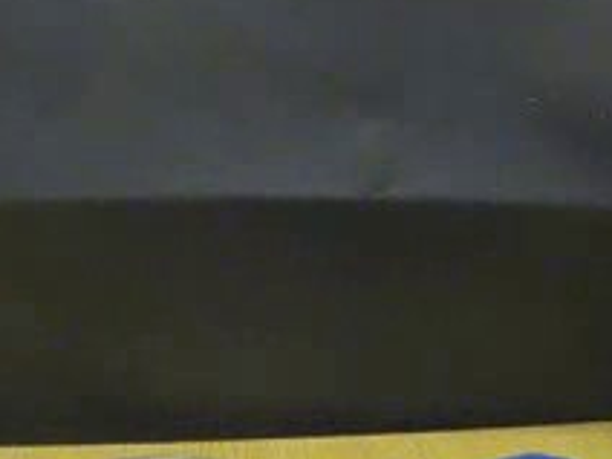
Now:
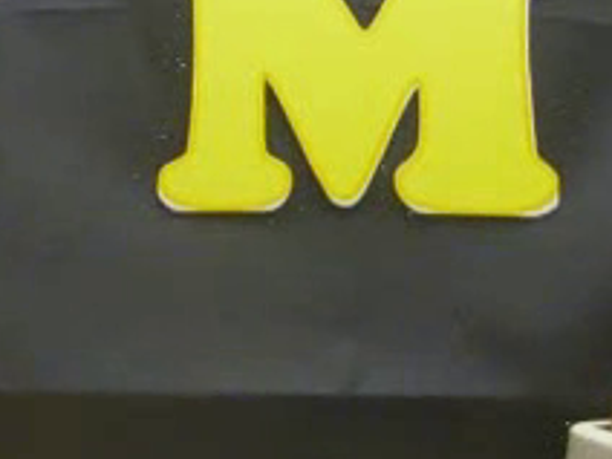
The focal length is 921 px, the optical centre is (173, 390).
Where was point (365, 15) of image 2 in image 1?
out of view
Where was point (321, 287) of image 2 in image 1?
[333, 52]
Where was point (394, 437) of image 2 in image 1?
[439, 257]
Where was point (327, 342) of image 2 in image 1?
[345, 129]
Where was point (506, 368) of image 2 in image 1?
[596, 166]
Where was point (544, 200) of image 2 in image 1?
out of view
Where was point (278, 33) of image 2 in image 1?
out of view
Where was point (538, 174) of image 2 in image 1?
out of view
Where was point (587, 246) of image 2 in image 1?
out of view
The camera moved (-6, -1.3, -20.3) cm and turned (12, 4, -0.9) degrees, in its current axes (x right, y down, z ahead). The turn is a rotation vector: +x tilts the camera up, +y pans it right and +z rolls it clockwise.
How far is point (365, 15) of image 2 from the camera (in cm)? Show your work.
In image 1: out of view, so can't triangulate
Estimated depth: about 69.2 cm
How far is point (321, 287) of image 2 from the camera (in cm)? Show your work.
In image 1: (333, 52)
Lens distortion: too large to triangulate
Estimated depth: about 70.9 cm
